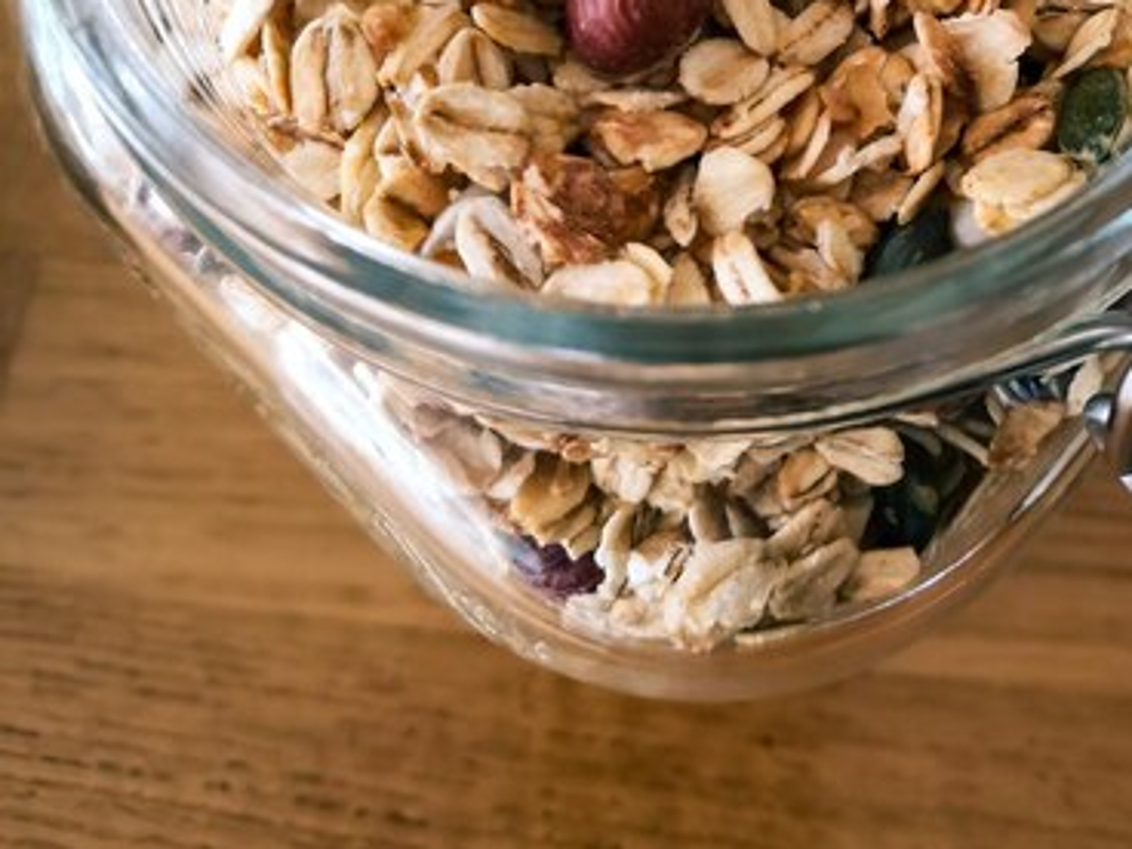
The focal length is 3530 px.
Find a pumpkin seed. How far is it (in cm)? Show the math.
Pixel: (921, 496)
Opposite edges: (875, 546), (958, 450)
Apparent size = √((958 − 875)² + (546 − 450)²) = 127 px
Real size ≈ 1.1 cm
Distance from the camera = focal length × real size / apparent size = 3530 × 1.1 / 127 = 30.6 cm
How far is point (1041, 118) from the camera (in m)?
0.309
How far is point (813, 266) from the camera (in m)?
0.304
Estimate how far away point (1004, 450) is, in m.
0.321
